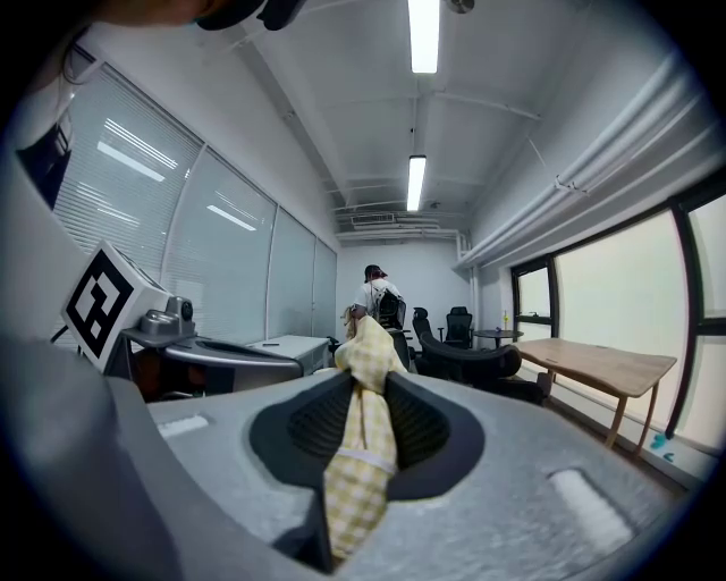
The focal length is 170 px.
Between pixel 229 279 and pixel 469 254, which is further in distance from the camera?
pixel 469 254

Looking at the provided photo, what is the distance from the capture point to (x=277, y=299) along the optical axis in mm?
2175

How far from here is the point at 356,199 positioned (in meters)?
3.859

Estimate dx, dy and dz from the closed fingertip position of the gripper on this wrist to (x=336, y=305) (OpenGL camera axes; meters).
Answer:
(-0.734, -0.471, -4.219)

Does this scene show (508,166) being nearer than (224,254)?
No

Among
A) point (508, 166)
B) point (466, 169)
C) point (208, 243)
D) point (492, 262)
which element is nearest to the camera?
point (208, 243)

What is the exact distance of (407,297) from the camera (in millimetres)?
4137

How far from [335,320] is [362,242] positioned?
2.172m

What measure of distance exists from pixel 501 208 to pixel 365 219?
2.915 meters

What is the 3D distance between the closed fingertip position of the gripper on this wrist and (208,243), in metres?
1.847

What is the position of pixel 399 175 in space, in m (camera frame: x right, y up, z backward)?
(0.685, 2.188, -3.044)

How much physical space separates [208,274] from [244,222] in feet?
2.326

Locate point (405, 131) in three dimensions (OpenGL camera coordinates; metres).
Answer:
(0.607, 2.335, -2.046)

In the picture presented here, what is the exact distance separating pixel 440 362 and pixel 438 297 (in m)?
3.833

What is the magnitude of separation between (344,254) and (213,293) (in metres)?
3.475

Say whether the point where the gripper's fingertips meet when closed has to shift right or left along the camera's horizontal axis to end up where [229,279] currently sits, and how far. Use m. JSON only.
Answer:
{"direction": "left", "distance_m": 1.352}

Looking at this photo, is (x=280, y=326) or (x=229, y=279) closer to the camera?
(x=229, y=279)

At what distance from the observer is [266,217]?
193.1cm

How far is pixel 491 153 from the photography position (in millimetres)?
2022

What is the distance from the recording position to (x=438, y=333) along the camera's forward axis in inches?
152.41

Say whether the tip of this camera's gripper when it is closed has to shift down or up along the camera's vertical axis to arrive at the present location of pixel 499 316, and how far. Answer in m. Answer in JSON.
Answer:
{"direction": "down", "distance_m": 0.542}

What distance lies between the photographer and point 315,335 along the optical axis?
126.12 inches

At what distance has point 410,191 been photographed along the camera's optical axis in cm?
251.1

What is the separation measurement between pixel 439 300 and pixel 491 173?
2967 mm

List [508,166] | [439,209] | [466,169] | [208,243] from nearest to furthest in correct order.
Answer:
[208,243] < [508,166] < [466,169] < [439,209]

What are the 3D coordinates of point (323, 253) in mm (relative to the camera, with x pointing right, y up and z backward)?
(-901, 689, -3636)

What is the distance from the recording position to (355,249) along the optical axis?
4522 millimetres
